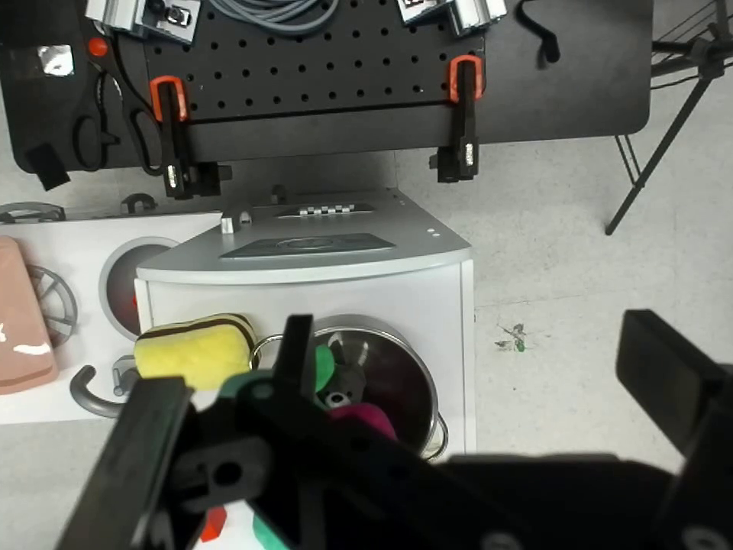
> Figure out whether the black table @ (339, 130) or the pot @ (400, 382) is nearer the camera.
the pot
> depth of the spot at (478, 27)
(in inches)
18.9 in
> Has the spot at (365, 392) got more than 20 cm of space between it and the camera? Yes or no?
yes
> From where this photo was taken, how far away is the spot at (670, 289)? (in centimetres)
124.6 cm
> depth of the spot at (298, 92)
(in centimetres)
51.0 cm
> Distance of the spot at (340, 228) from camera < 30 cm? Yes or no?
no
